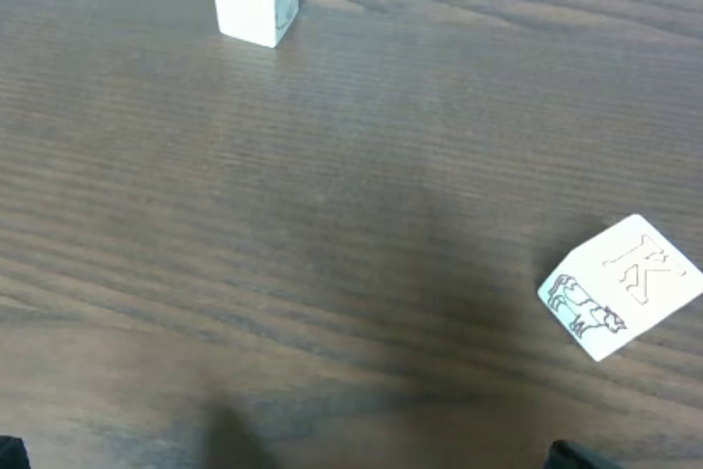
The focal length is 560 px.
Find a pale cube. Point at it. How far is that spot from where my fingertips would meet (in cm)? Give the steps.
Where the fingertips would meet: pixel (271, 468), depth ≈ 9.5 cm
Pale cube: pixel (625, 285), depth ≈ 16.6 cm
Forward = object depth - fingertip depth = 16.6 - 9.5 = 7.1 cm
Right of the fingertips ≈ 10.6 cm
Down from the fingertips ≈ -3.0 cm
Distance = √(forward² + right² + down²) = √(7.1² + 10.6² + (-3.0)²) = 13.1 cm
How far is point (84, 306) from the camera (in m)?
0.200
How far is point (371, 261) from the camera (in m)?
0.206
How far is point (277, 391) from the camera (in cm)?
18.4
